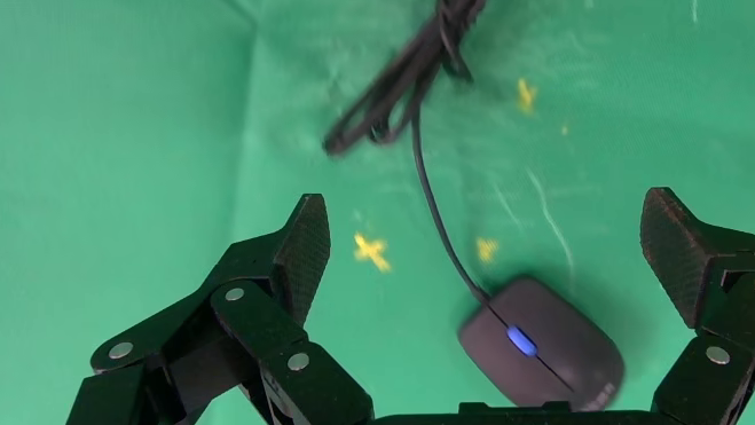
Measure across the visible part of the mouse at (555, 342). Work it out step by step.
Physical size ~ 6.1 cm
Endpoints: (507, 395), (582, 313)
Apparent size = sqrt((582 - 507)**2 + (395 - 313)**2) = 111 px
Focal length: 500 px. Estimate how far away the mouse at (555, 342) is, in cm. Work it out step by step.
Distance from the camera = focal length * physical size / apparent size = 500 * 6.1 / 111 = 27.5 cm
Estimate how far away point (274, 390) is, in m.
0.079
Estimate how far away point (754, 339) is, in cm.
8.5
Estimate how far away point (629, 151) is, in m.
0.251
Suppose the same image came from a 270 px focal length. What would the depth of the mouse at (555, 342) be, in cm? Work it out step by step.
Distance from the camera = focal length * physical size / apparent size = 270 * 6.1 / 111 = 14.8 cm
